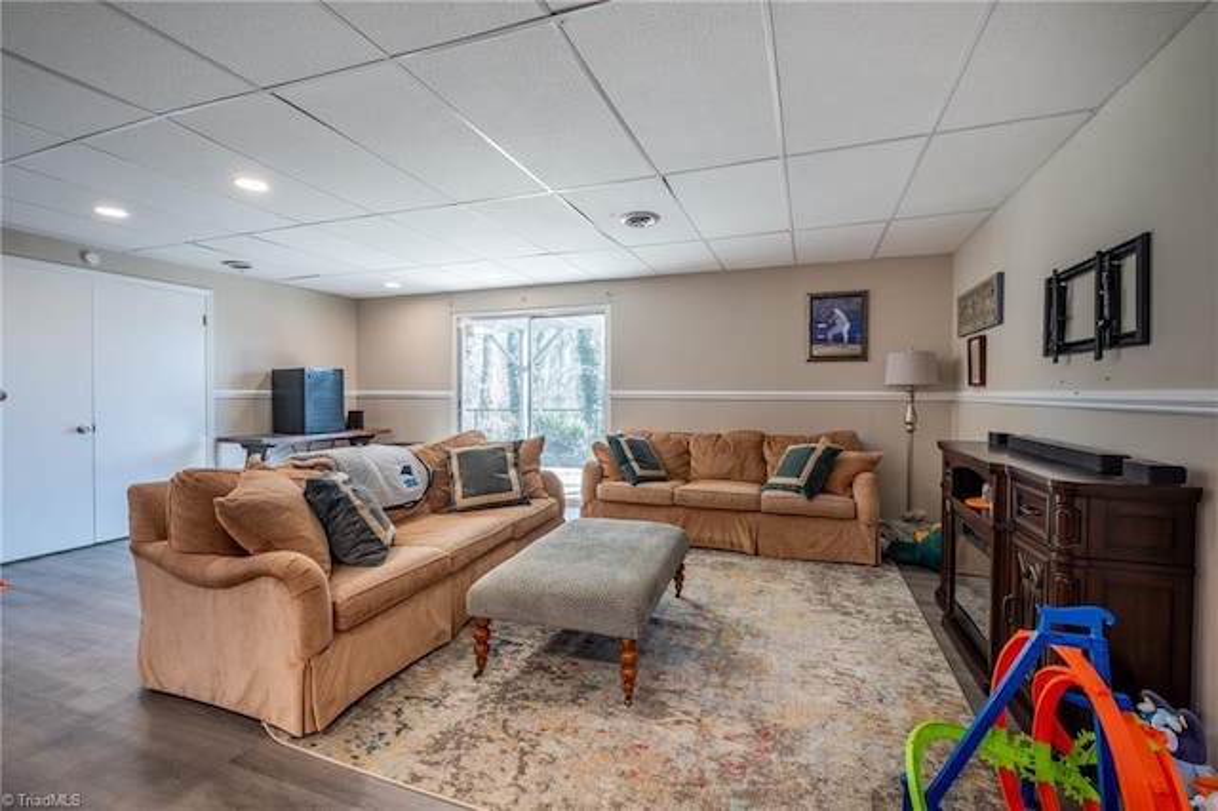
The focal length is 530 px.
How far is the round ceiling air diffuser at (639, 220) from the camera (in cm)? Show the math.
Edge pixels: (621, 220), (660, 217)
Real size ≈ 25.7 cm
Apparent size = √((660 - 621)² + (220 - 217)²) = 39 px
Distance from the camera = focal length · real size / apparent size = 530 · 25.7 / 39 = 349.3 cm
